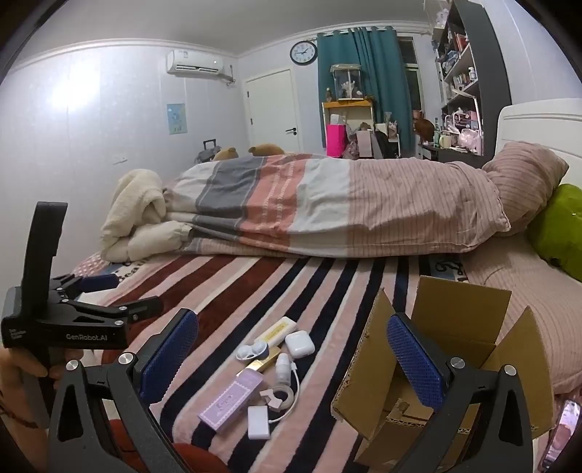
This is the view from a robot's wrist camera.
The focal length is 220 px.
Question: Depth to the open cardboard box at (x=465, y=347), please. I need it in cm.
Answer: ~19.4 centimeters

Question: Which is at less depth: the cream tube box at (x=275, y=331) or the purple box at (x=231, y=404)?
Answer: the purple box

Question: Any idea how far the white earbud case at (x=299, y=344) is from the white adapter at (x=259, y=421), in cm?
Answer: ~15.2 centimeters

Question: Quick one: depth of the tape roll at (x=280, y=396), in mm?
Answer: ~276 millimeters

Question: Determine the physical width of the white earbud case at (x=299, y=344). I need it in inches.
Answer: ~1.7 inches

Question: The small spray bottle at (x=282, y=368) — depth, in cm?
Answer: ~30.6 centimeters

